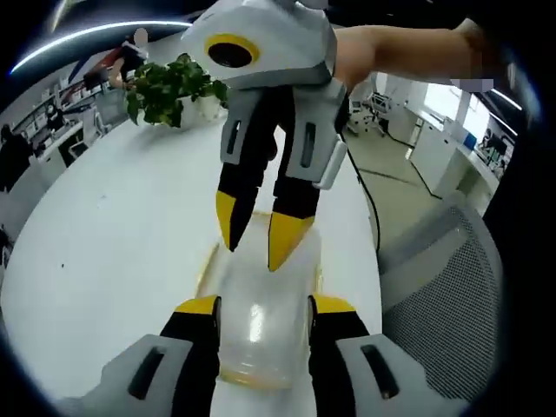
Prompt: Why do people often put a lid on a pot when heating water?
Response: A lid keeps the heat in so the water boils faster.

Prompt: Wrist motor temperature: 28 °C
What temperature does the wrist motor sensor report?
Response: 28 °C

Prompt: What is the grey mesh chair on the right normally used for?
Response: It is used for sitting on.

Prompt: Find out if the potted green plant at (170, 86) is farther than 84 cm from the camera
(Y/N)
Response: N

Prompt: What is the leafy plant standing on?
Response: The white table.

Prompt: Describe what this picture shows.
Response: Grippers with yellow tips are around a clear container with yellowish edges on a white table, with a leafy plant and an office behind.

